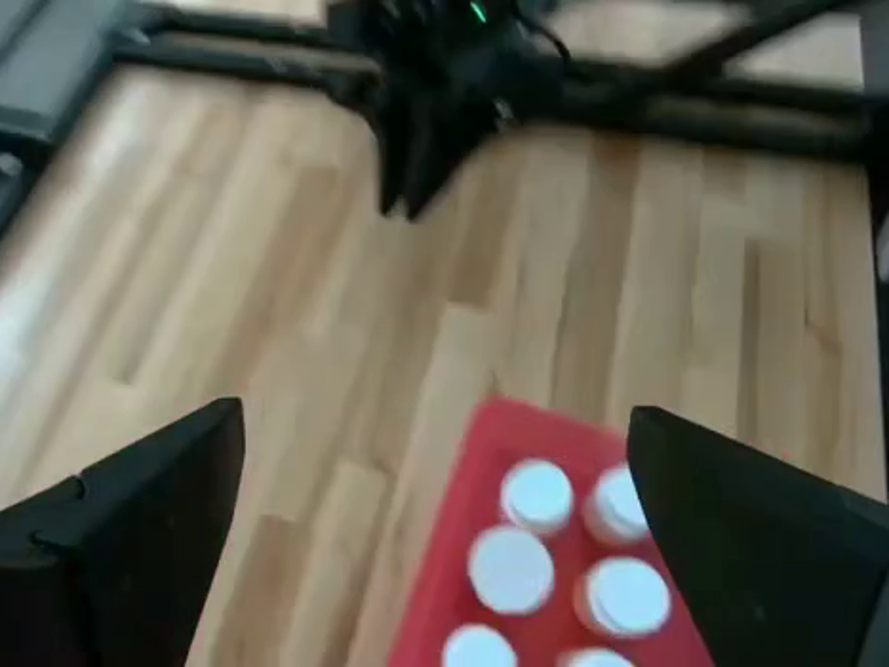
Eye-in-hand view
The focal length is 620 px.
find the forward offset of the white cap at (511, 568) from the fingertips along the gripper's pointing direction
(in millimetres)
182 millimetres
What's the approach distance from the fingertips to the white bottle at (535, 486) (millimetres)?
211 millimetres
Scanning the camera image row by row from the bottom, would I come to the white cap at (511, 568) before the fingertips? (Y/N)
Y
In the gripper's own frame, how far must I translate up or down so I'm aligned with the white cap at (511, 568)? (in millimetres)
down by 189 millimetres
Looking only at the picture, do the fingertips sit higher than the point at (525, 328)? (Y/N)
N
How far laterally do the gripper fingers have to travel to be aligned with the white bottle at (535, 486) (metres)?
right by 0.074 metres
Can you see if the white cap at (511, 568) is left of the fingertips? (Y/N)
N
